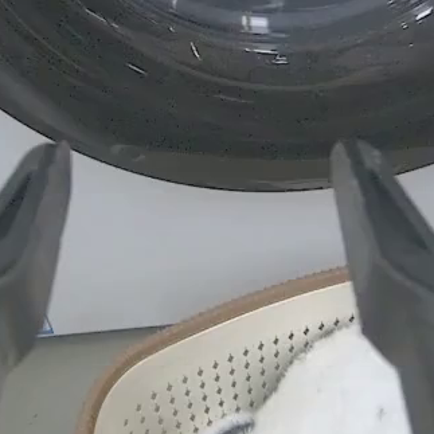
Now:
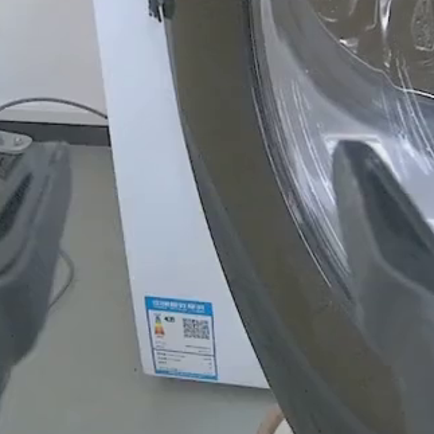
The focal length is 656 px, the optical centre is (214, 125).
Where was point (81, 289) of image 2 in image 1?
out of view
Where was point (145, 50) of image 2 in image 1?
out of view
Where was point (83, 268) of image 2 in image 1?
out of view
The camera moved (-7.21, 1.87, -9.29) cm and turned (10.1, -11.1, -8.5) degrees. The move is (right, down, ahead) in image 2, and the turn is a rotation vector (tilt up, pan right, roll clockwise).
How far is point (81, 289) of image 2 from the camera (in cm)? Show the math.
In image 1: out of view, so can't triangulate
Depth: about 88.0 cm
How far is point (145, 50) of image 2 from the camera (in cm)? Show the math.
In image 1: out of view, so can't triangulate
Depth: about 51.5 cm
